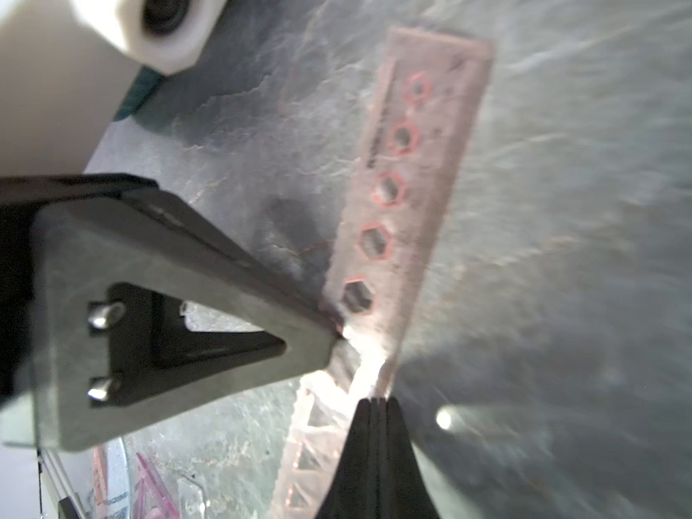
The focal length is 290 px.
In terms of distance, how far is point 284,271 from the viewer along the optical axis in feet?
0.45

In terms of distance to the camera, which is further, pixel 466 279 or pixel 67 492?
pixel 67 492

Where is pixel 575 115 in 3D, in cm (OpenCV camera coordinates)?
(5.8, -3.4, 6.7)

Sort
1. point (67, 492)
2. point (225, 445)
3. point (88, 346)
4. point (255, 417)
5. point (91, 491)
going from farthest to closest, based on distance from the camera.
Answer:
point (67, 492) → point (91, 491) → point (225, 445) → point (255, 417) → point (88, 346)

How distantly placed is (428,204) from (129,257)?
0.08 metres

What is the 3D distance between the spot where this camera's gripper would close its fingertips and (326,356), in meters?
0.03

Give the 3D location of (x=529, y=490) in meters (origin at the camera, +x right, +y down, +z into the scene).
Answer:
(0.051, 0.060, 0.078)

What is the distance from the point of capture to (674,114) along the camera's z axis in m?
0.06

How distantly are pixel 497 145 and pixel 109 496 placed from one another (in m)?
0.45

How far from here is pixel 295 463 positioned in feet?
0.42

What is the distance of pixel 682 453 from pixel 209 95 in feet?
0.74

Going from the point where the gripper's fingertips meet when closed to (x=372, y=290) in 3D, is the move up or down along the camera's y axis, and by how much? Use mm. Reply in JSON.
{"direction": "up", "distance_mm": 38}

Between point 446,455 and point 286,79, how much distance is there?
0.15 meters

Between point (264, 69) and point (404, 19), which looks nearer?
point (404, 19)

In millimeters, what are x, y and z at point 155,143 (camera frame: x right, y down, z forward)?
(-134, -77, 219)

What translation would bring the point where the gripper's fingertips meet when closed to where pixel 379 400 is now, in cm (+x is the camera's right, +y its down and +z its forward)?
(0.2, -0.5, 0.1)

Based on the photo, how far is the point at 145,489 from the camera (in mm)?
258

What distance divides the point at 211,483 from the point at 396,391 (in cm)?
15.4

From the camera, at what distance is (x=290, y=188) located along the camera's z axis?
133 mm

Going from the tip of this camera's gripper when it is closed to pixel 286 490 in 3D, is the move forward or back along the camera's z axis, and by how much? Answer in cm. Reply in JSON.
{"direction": "forward", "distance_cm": 3.9}

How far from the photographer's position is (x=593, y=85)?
6.4 cm

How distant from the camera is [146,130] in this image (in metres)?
0.23

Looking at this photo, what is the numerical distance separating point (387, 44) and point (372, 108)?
0.02m

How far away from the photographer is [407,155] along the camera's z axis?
0.09 meters

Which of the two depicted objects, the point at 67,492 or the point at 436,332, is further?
the point at 67,492

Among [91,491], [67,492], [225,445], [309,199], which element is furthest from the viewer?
[67,492]

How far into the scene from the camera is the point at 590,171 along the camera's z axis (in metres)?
0.07
